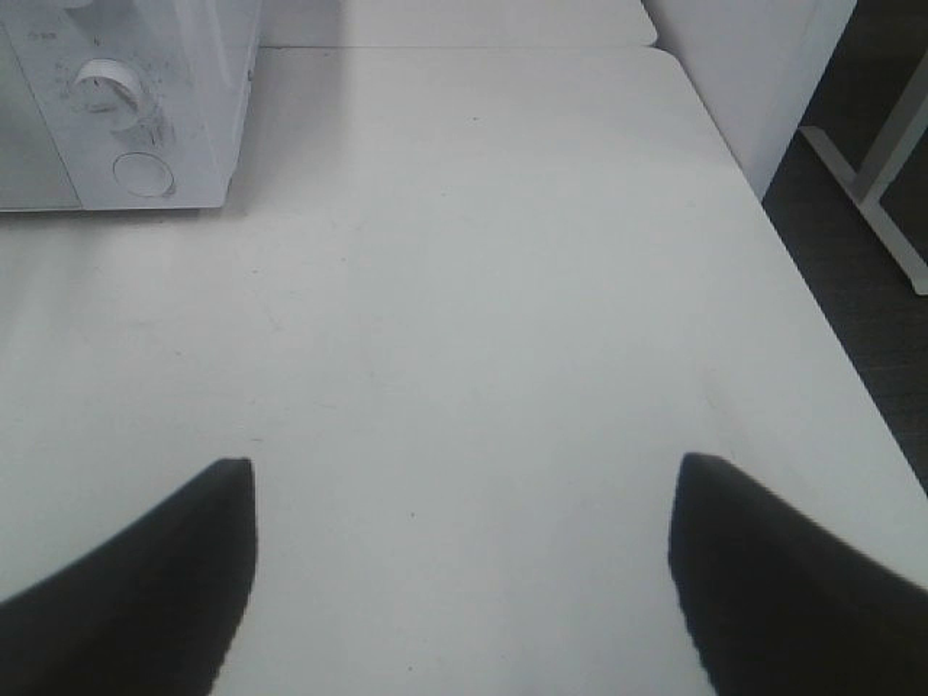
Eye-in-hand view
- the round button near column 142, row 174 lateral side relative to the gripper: Left
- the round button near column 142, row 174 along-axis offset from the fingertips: 38 centimetres
